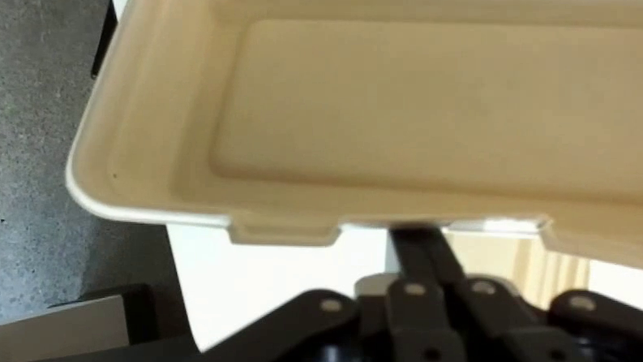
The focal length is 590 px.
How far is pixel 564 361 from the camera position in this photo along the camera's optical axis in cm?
9.6

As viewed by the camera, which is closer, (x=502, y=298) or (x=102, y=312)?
(x=502, y=298)

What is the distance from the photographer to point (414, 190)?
0.22 m

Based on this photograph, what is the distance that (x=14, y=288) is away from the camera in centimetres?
110.1

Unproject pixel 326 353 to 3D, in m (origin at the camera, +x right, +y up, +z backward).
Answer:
(0.001, -0.034, -0.115)

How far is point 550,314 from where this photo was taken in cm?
12.5

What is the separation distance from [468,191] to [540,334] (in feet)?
0.40

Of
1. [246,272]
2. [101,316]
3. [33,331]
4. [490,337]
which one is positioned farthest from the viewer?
[101,316]

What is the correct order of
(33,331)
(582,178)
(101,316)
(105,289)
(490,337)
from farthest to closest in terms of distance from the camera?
(105,289), (101,316), (33,331), (582,178), (490,337)

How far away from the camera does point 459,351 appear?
3.87 inches

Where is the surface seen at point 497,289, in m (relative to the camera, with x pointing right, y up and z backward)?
(0.038, -0.024, -0.129)

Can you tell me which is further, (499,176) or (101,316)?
(101,316)

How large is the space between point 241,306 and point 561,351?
20.0cm

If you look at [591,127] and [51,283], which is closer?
[591,127]

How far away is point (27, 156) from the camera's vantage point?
3.635ft

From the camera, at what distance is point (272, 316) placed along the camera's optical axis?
11.6 centimetres

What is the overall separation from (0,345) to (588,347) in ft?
2.33

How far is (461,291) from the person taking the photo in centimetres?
12.9

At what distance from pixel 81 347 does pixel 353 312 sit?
80.0 centimetres

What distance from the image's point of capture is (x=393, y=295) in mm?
125

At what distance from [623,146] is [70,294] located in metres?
1.06

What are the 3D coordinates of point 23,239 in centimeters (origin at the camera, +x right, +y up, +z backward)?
(-56.3, -11.0, -110.2)

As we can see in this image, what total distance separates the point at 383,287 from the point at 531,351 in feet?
0.15
